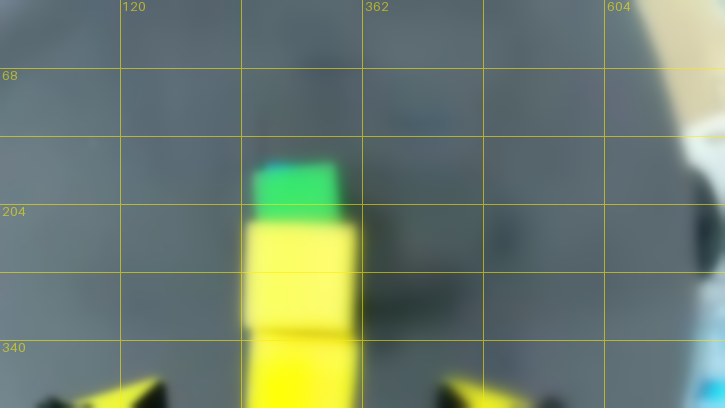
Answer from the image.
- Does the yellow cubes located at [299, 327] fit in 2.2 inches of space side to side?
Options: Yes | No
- Yes
